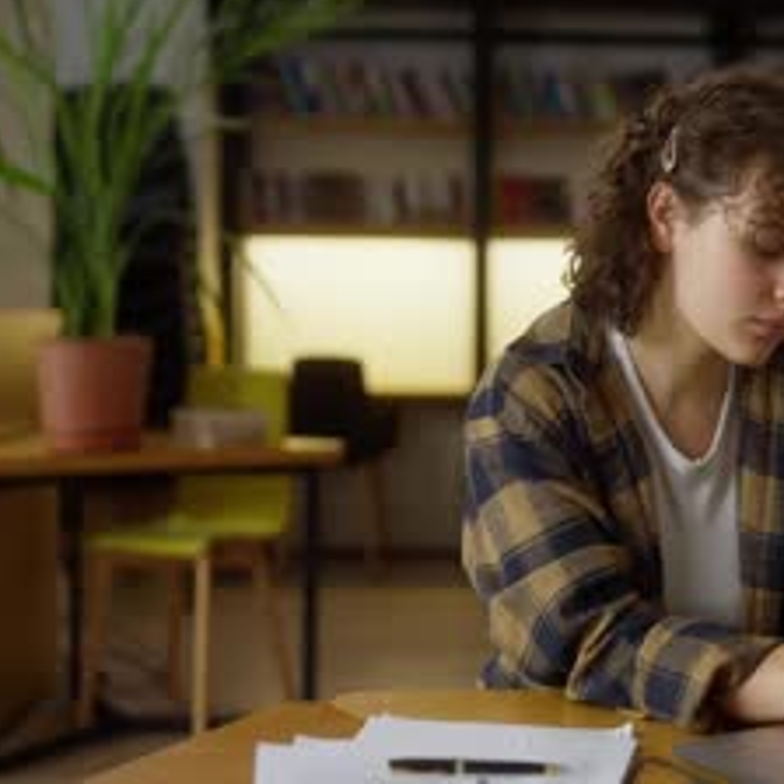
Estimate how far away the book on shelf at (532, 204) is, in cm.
690.6
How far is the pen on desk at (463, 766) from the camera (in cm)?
112.6
